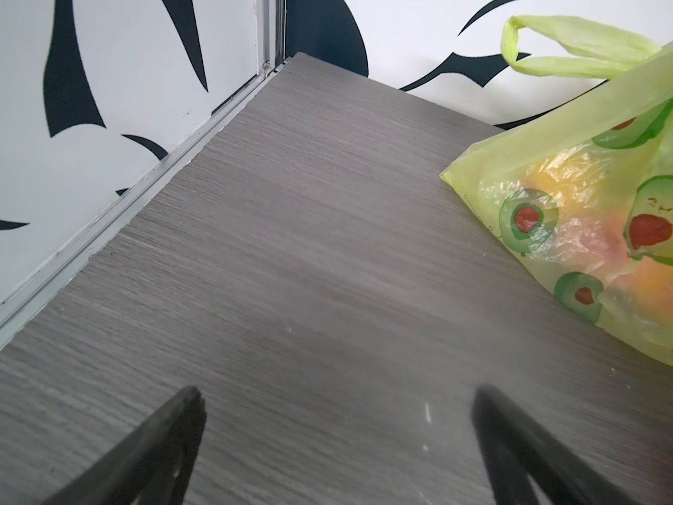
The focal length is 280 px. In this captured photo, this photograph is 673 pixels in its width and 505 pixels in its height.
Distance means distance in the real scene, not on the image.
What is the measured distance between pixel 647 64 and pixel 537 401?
0.210m

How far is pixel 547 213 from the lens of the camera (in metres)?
0.231

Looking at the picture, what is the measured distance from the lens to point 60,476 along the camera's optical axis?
0.134 metres

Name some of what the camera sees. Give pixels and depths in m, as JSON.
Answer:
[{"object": "peach", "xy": [607, 248], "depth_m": 0.213}]

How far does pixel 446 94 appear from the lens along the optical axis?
413 millimetres

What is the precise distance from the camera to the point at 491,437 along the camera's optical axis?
8.8cm

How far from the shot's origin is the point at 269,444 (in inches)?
6.13

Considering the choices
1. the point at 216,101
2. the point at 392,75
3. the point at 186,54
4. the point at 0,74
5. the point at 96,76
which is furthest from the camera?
the point at 392,75

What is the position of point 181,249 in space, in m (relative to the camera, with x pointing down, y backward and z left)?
(-0.003, -0.207, 0.115)

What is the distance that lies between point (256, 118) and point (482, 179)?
9.47 inches

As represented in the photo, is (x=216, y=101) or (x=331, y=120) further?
(x=216, y=101)

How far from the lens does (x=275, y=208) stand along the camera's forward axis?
246 mm

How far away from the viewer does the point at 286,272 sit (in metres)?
0.213

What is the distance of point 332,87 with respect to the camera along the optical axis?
37.9 centimetres

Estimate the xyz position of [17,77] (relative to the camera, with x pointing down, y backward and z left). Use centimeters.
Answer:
(-10.8, -18.0, 21.1)

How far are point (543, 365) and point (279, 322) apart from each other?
0.194 meters

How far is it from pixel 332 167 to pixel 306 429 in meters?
0.216
